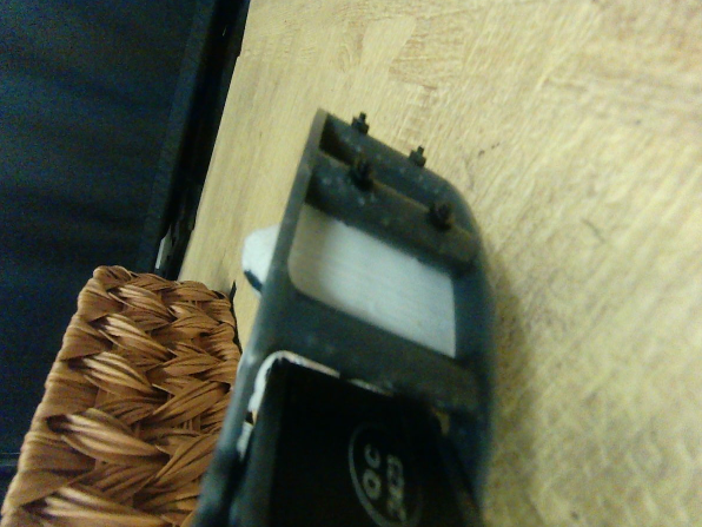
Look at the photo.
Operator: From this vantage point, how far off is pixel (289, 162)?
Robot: 18.5 centimetres
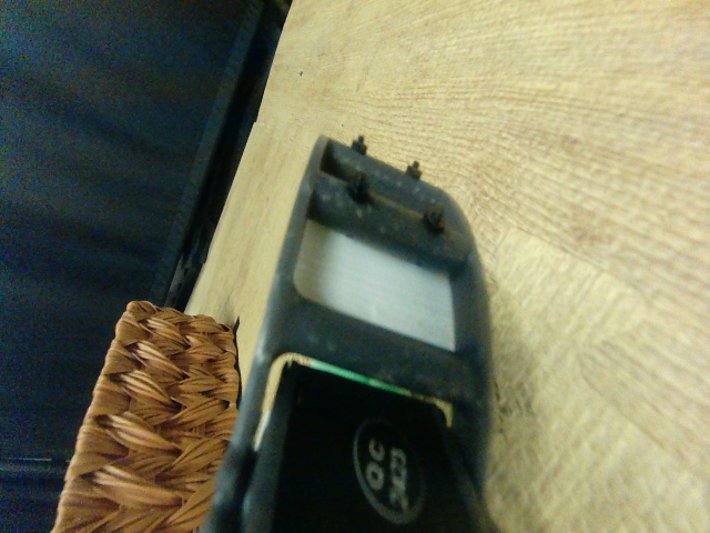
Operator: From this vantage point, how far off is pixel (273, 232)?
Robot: 26.8 centimetres
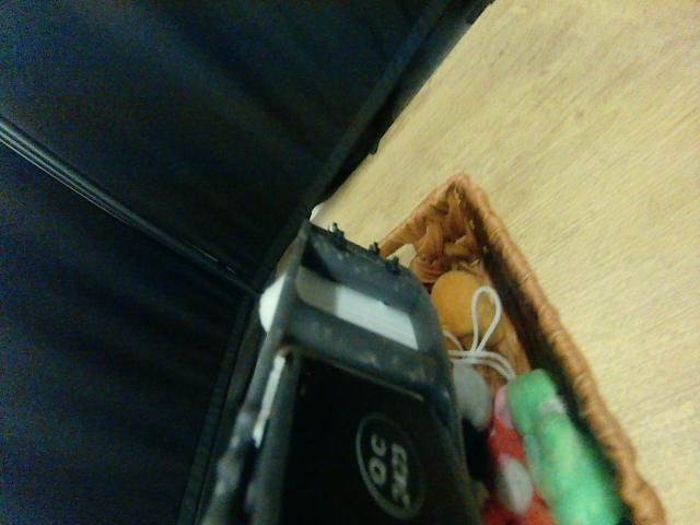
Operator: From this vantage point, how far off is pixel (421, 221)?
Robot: 26.6 centimetres
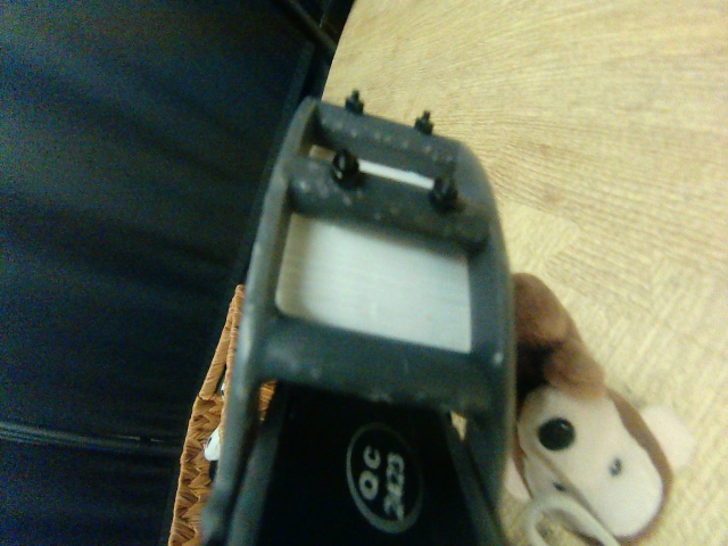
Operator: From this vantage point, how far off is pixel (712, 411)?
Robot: 7.8 centimetres
